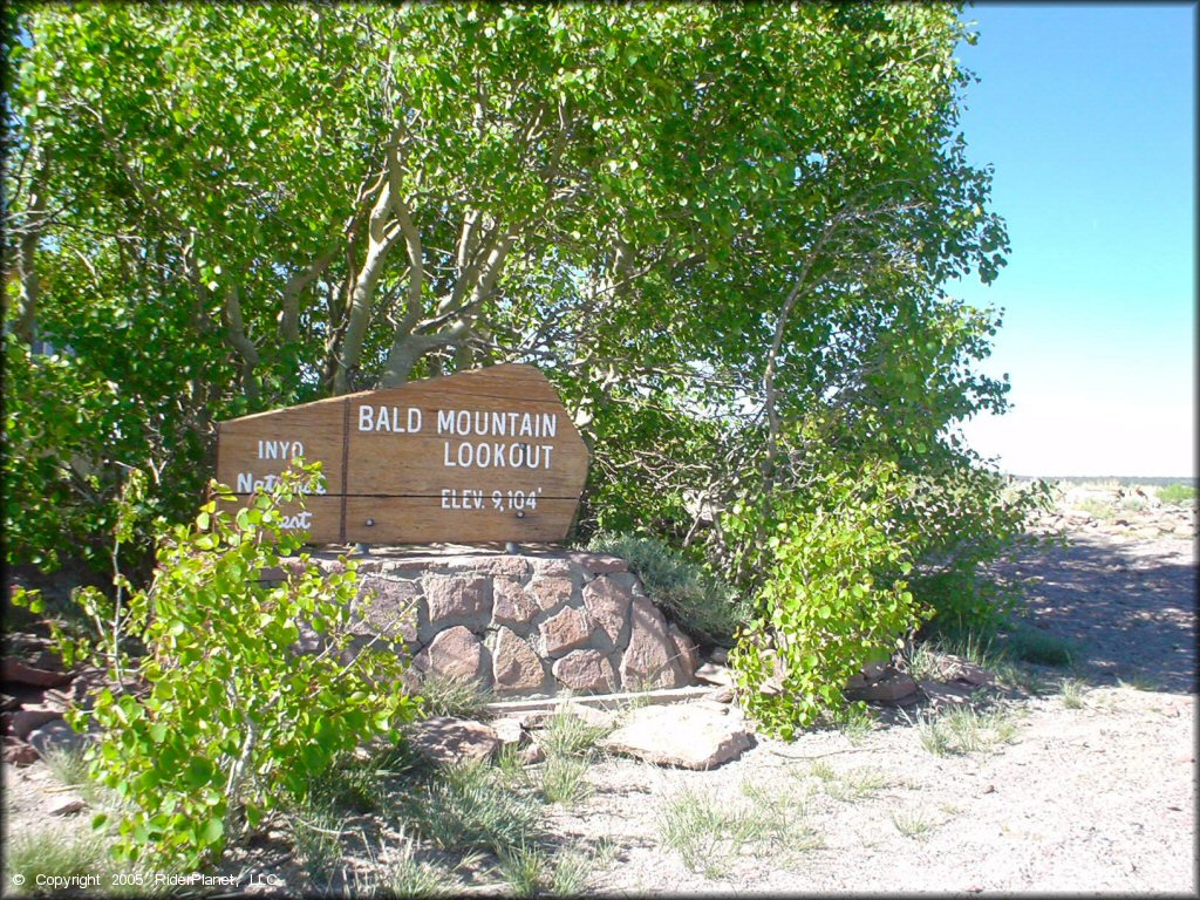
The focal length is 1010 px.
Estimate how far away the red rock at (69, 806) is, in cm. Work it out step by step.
Opposite edges: (48, 810), (86, 803)
Actual span ≈ 16.2 cm
Apparent span = √((86 − 48)² + (810 − 803)²) = 39 px
Distance = focal length × actual span ÷ apparent span = 1010 × 16.2 ÷ 39 = 419.5 cm
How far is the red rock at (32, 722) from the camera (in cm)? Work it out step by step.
Opposite edges: (7, 735), (52, 709)
Actual span ≈ 25.4 cm
Apparent span = √((52 − 7)² + (735 − 709)²) = 52 px
Distance = focal length × actual span ÷ apparent span = 1010 × 25.4 ÷ 52 = 493.3 cm
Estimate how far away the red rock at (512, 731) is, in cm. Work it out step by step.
Opposite edges: (493, 731), (526, 732)
Actual span ≈ 17.9 cm
Apparent span = √((526 − 493)² + (732 − 731)²) = 33 px
Distance = focal length × actual span ÷ apparent span = 1010 × 17.9 ÷ 33 = 547.8 cm
